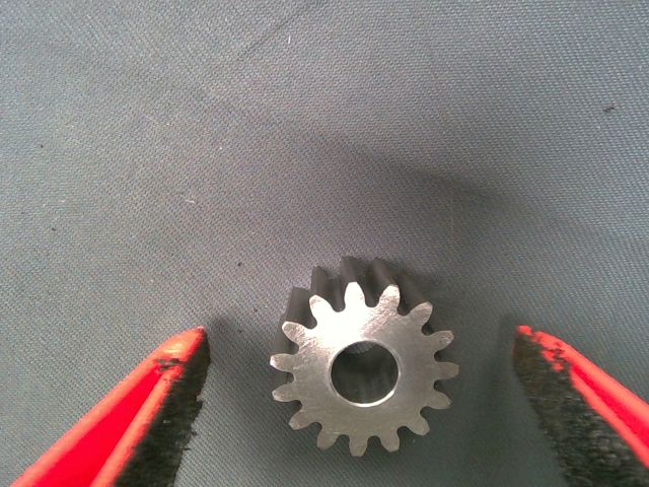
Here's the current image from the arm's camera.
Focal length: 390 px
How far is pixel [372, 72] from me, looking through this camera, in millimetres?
98mm
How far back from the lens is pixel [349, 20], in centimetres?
9.6cm
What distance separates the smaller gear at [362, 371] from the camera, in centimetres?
9.3cm
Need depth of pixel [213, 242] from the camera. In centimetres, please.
10.5cm
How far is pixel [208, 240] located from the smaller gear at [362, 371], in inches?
2.1in
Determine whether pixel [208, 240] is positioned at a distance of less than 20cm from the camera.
Yes
